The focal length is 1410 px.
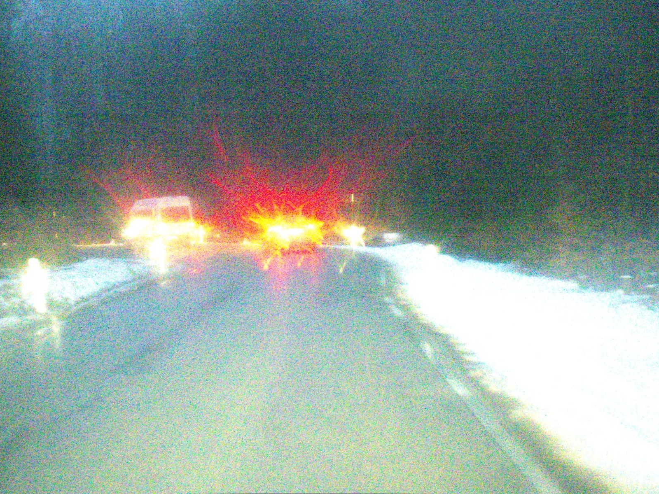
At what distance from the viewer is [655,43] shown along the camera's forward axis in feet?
91.3

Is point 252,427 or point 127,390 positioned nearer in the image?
point 252,427

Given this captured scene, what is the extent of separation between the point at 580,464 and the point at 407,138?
57672 mm

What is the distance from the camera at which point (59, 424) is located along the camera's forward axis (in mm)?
10253

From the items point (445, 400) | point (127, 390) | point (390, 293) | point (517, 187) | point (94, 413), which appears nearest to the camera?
point (94, 413)

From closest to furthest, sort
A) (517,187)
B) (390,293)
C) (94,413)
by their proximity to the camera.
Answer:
(94,413), (390,293), (517,187)

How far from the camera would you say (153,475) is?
8198 millimetres

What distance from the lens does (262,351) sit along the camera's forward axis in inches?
631

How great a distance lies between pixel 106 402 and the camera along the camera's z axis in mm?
11498

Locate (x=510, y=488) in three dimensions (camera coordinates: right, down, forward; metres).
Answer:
(1.03, 1.36, 8.03)

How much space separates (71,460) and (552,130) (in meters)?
32.2

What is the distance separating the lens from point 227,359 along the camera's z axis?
49.5 feet

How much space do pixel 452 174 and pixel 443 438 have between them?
5130 centimetres

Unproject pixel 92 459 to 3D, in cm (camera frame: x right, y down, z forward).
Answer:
(-147, 131, 876)

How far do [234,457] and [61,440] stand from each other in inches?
57.4

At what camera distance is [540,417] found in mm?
11002

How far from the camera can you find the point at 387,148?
222 ft

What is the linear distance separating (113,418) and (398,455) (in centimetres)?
255

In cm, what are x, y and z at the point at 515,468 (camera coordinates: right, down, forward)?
(113, 133, 859)

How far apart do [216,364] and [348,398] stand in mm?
2635

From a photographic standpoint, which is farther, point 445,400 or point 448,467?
point 445,400

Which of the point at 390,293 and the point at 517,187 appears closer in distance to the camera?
the point at 390,293

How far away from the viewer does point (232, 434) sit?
32.1 feet
